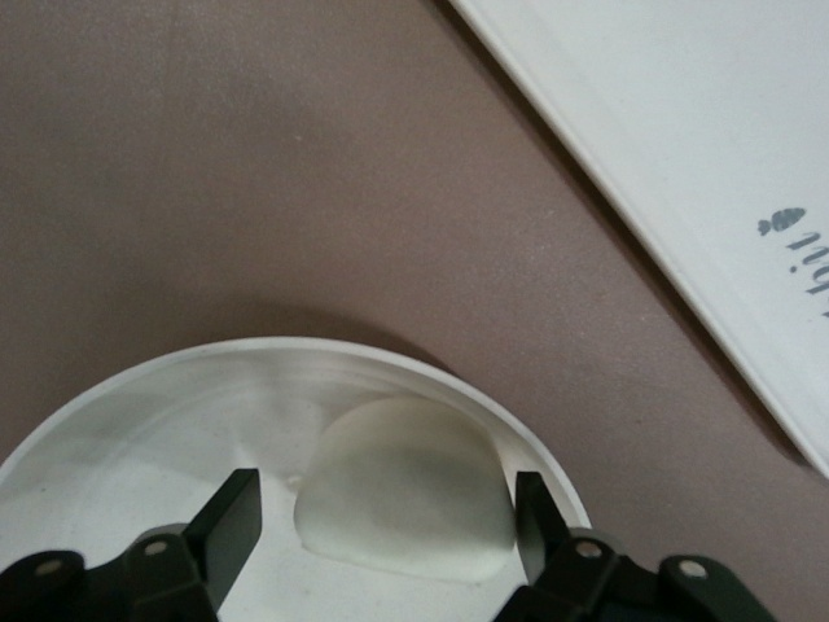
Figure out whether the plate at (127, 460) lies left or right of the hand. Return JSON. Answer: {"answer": "left"}
